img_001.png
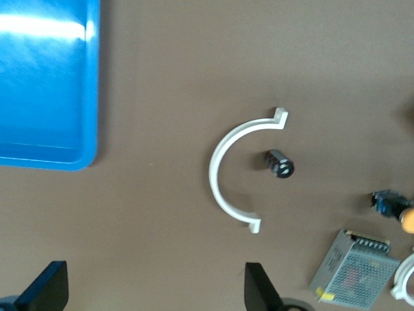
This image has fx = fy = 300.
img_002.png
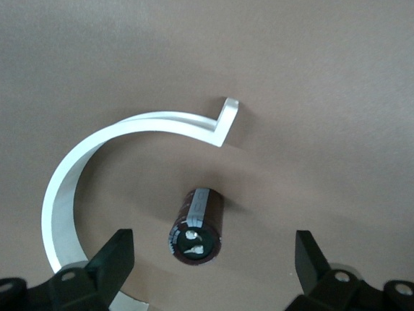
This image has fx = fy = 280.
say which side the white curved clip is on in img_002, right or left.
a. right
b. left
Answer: b
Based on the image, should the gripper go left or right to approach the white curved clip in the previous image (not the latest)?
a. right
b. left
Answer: a
